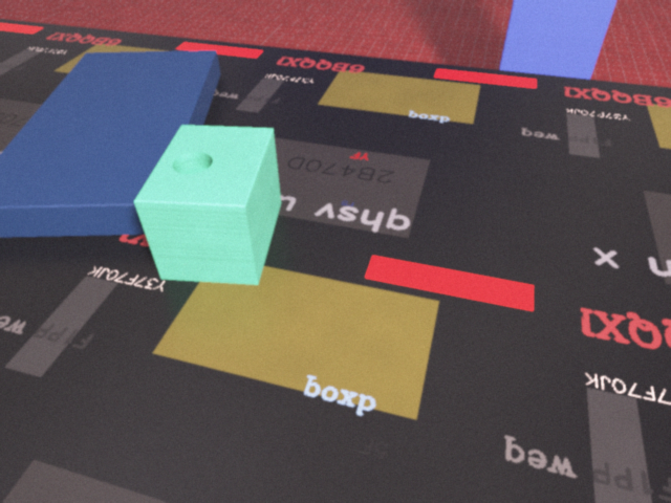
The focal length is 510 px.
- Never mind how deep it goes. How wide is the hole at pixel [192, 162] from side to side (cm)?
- ~1.9 cm
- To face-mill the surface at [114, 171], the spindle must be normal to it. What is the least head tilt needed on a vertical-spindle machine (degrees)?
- ~0°
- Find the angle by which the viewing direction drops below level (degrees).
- ~43°
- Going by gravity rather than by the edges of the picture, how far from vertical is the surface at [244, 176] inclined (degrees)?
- ~90°
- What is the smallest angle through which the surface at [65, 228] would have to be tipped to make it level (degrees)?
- ~90°
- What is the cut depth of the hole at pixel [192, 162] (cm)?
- ~0.9 cm
